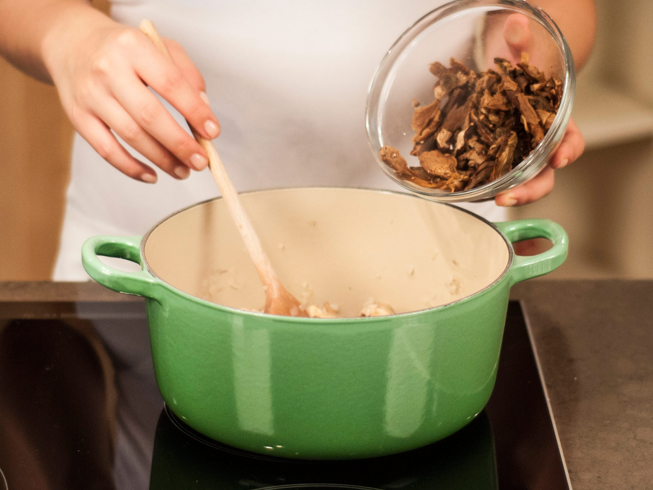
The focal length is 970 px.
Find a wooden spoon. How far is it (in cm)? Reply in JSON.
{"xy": [239, 216], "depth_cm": 68.2}
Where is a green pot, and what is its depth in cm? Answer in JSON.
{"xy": [327, 355], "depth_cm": 53.5}
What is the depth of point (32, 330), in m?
0.720
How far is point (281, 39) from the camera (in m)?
0.890
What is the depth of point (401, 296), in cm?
76.5
